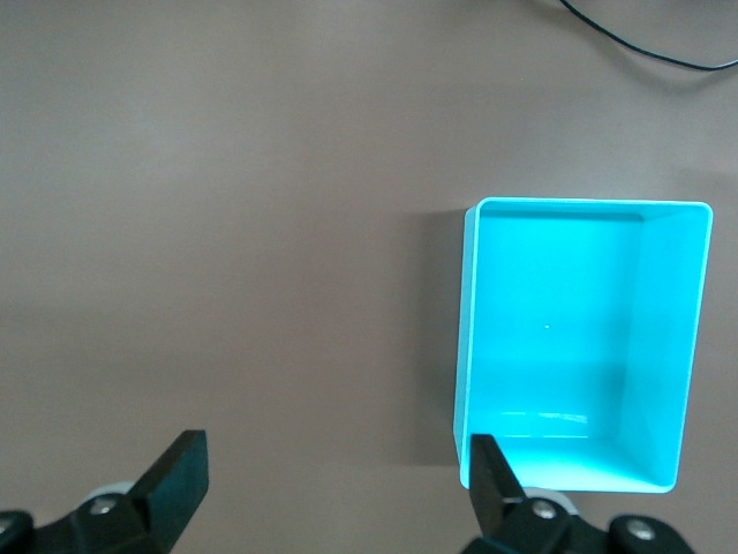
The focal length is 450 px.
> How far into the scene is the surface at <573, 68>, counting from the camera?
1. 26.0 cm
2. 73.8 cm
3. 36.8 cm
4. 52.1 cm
4
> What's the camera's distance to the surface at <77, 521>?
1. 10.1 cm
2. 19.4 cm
1
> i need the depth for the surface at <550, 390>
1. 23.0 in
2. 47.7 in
1
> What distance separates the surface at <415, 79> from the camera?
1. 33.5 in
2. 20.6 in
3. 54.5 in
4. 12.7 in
2
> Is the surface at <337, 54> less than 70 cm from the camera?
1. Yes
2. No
1
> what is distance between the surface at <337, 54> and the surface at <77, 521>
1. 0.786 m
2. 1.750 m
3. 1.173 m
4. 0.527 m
4
